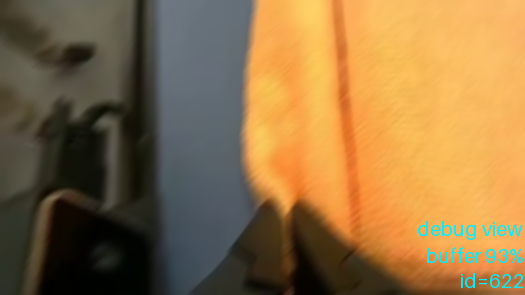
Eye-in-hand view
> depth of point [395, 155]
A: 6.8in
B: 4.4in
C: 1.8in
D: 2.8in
B
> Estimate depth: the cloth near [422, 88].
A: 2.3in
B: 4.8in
B
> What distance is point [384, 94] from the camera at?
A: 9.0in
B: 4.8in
B
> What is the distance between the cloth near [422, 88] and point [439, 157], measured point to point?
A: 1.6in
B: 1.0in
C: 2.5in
B
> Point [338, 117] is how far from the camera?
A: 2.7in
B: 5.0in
B
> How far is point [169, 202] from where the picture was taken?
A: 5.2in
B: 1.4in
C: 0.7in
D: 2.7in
A
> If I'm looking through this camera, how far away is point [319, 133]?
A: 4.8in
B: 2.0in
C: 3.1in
A
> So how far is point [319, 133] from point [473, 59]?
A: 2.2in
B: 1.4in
A
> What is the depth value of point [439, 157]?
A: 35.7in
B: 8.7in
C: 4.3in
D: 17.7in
C
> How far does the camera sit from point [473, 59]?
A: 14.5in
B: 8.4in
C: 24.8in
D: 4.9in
D
